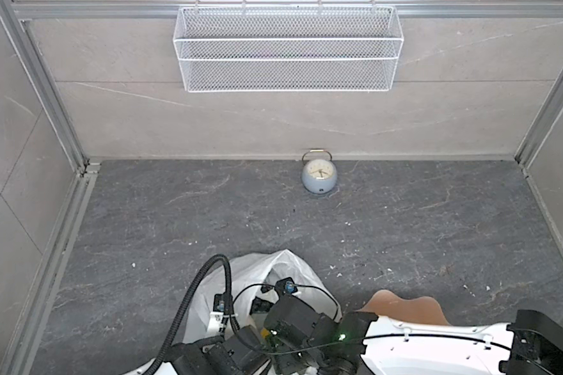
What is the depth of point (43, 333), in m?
0.935
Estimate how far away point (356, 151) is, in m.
1.260
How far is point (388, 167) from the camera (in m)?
1.219
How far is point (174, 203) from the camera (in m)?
1.143
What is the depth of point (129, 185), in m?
1.172
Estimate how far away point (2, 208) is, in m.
0.939
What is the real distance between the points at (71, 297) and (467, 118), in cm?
101.5
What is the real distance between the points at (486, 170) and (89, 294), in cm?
100.7
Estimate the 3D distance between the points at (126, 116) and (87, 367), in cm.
59.5
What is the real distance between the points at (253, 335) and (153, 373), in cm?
14.7
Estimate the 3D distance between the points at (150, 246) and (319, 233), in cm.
39.0
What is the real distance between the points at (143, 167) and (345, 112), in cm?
54.0
